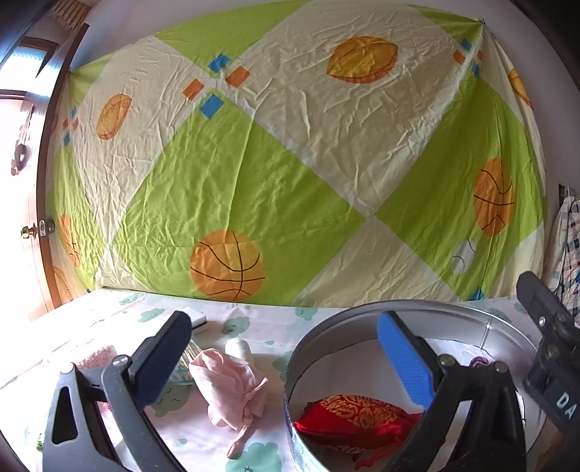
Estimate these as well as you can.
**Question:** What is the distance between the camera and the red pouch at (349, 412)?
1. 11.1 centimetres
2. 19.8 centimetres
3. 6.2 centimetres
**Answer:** 1.

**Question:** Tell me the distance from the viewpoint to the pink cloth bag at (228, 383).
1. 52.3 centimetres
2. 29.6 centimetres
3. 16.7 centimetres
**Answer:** 3.

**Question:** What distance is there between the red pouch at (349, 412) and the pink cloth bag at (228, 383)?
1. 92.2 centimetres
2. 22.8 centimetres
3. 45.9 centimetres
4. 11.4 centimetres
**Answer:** 4.

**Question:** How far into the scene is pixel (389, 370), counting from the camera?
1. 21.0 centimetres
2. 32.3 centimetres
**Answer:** 1.

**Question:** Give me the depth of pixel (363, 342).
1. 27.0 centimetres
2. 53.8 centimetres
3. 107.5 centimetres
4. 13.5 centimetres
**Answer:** 1.

